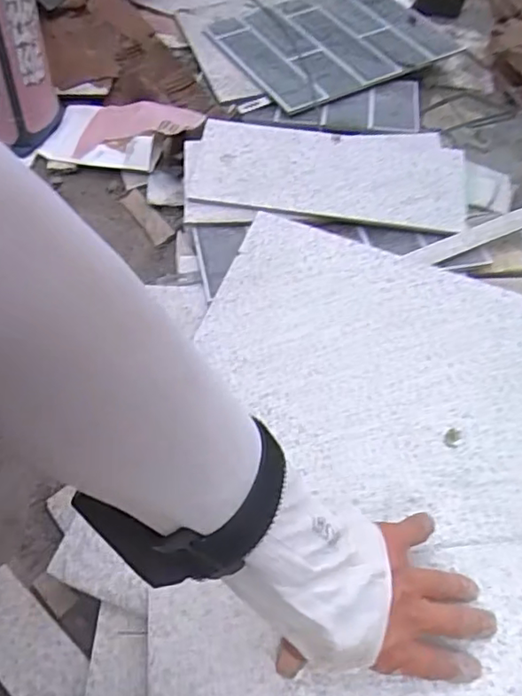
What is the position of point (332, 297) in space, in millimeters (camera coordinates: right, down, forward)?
(69, -49, 552)

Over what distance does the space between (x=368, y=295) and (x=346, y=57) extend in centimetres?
50.0

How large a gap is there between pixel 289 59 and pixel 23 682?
82.6 centimetres

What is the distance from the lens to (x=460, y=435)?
49.2 cm

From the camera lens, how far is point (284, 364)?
1.691 feet

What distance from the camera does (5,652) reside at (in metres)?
0.432

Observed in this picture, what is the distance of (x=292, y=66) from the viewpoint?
2.768 ft

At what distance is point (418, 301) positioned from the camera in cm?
55.4

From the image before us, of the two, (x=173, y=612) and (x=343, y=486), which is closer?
(x=173, y=612)

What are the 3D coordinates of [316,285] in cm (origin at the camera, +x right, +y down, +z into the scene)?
(5.4, -6.1, 56.1)

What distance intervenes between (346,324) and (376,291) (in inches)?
2.02

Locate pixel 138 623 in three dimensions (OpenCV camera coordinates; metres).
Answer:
(-0.089, 0.201, 0.427)

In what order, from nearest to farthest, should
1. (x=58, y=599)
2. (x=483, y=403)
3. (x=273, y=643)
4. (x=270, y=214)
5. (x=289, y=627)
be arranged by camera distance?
(x=289, y=627) < (x=273, y=643) < (x=58, y=599) < (x=483, y=403) < (x=270, y=214)

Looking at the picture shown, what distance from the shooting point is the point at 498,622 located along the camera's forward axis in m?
0.411

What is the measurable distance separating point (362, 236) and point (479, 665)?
0.405 m

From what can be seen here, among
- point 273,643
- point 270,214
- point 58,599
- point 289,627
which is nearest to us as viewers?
point 289,627

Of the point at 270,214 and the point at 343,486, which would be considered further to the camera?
the point at 270,214

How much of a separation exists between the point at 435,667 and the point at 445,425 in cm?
18.8

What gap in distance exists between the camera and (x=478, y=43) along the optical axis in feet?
3.060

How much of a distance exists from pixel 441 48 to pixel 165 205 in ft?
1.707

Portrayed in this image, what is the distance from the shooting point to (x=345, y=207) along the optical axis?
0.629 meters

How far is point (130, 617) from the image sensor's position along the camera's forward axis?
0.428 meters

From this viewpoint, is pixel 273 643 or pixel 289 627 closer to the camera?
pixel 289 627
